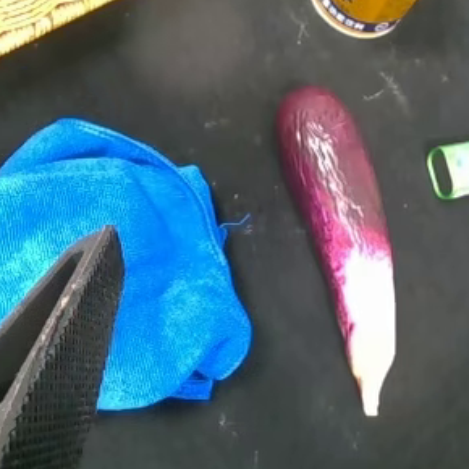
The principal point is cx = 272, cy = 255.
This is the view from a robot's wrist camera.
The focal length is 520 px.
1. Assuming the axes x right, y up, z forward, what is the location of the purple vegetable in centimetres relative to the camera?
3.4, 1.1, 25.8
